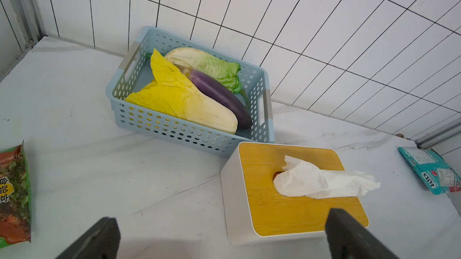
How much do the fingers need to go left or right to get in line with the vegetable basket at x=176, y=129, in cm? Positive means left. 5.9
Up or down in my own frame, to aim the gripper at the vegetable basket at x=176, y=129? down
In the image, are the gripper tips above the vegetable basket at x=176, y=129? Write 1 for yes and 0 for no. 0
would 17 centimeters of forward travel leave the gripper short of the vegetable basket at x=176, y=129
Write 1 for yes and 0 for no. 1
